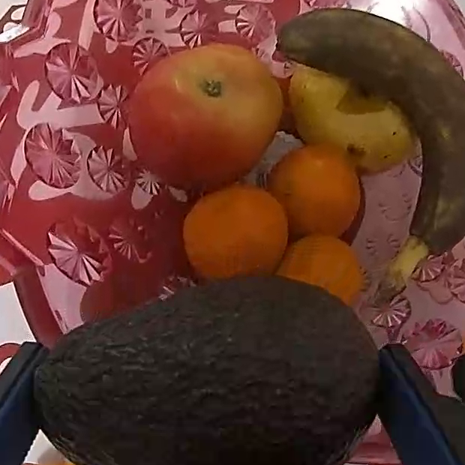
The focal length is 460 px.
The z-distance from the camera to the dark avocado is 0.083 meters.
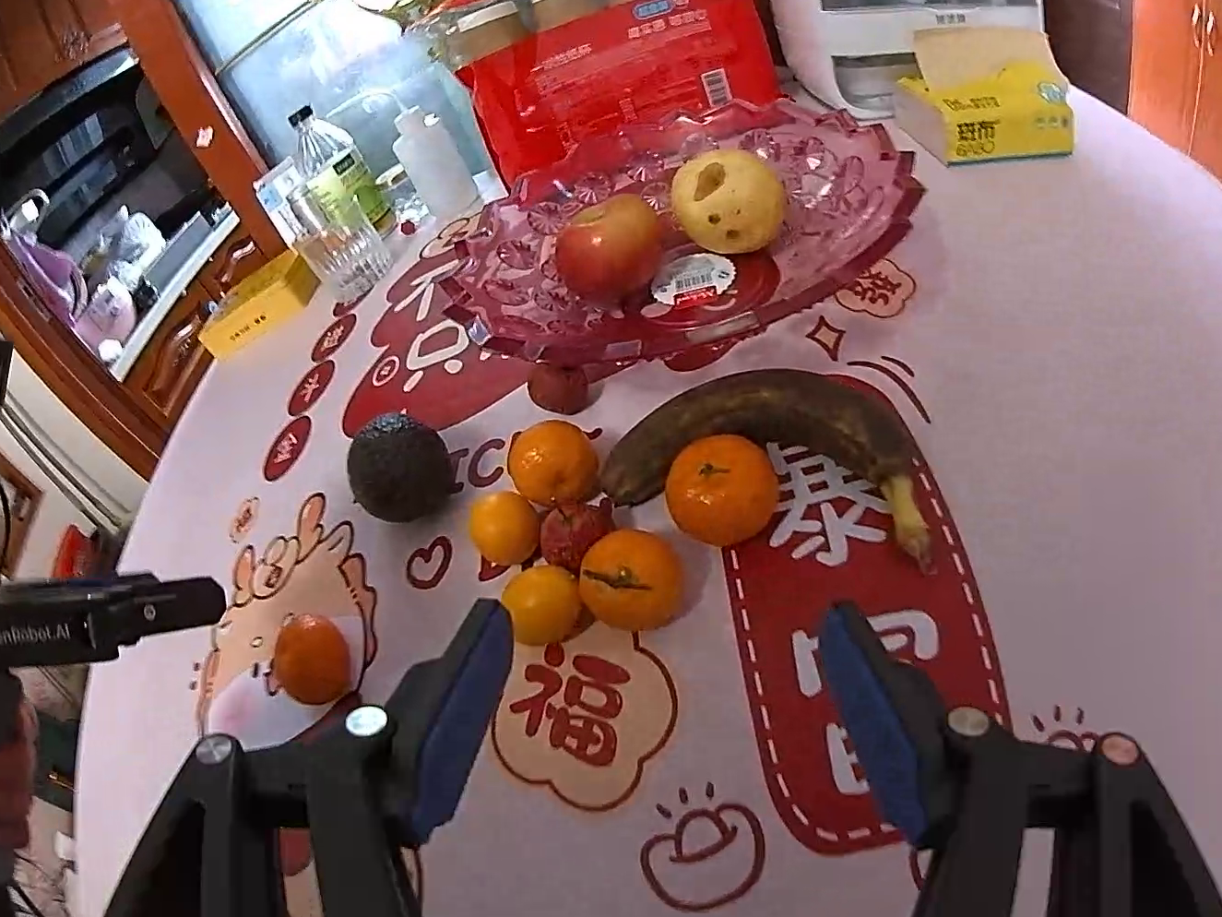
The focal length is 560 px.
The z-distance from the camera to the avocado is 0.253 meters.
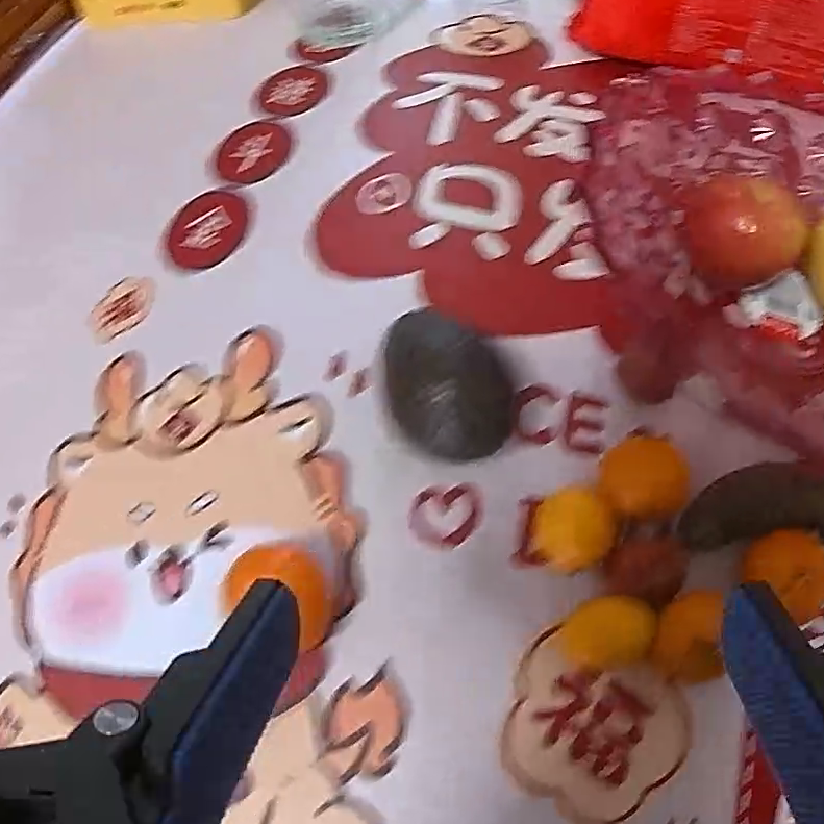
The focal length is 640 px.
The z-distance from the camera to the red apple near x=746, y=230 is 0.298 meters.
